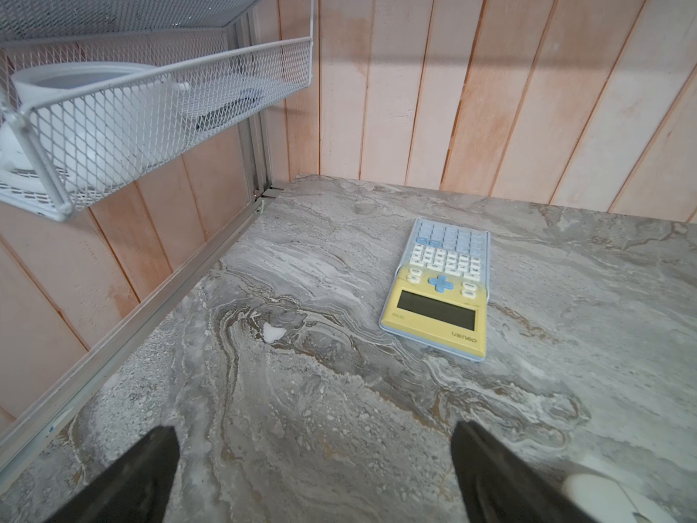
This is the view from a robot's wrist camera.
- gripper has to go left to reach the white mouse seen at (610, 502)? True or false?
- false
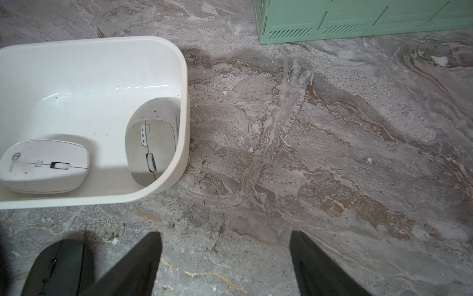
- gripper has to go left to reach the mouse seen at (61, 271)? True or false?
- true
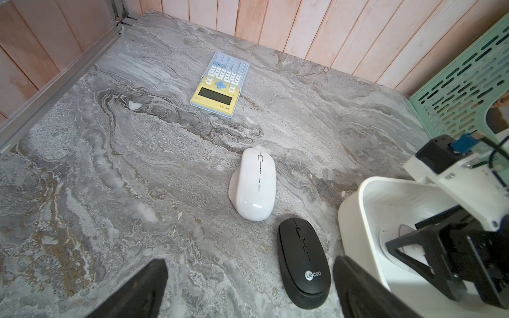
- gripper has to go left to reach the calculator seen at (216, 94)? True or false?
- true
